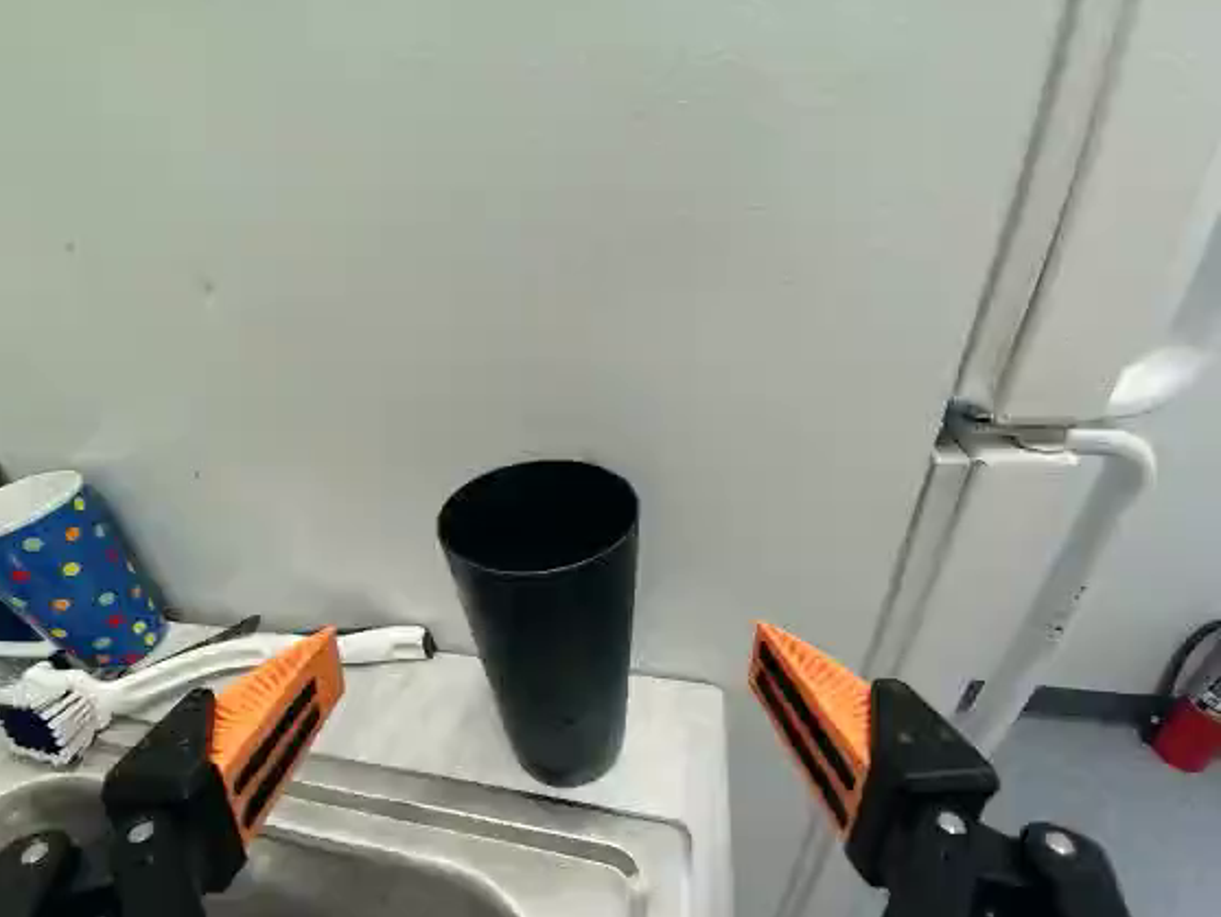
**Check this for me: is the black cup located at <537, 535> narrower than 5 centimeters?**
nope

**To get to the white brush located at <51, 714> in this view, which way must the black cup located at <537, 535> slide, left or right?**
left

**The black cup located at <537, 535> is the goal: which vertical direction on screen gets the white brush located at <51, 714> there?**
up

